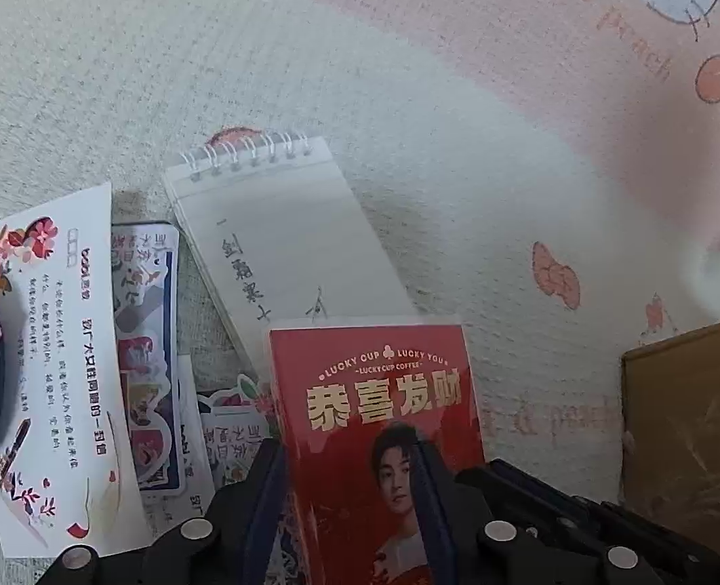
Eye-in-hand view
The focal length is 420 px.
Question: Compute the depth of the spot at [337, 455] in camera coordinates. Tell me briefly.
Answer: It's about 11.0 cm away.

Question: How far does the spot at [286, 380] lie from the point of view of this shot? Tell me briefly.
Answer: I'd estimate 11.1 cm.

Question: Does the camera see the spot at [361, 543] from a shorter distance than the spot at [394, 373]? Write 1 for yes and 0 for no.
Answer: 1

